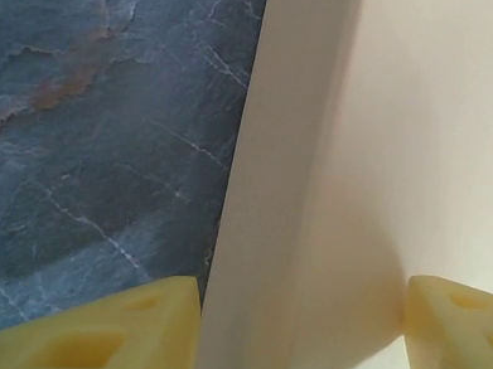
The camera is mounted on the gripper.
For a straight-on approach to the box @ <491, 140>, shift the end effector 0.038 m right and 0.025 m up.
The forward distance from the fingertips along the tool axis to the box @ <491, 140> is 0.018 m.
